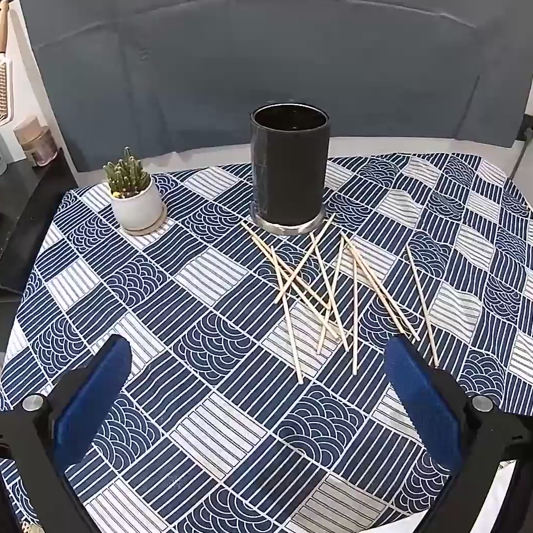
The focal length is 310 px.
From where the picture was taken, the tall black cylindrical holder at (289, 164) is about 379mm away.
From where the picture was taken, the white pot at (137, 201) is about 426mm away.
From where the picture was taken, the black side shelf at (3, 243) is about 385mm away.
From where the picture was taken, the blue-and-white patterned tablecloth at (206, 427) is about 281mm away.
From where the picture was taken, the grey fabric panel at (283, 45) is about 479mm away.
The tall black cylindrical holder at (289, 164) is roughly 100mm across.
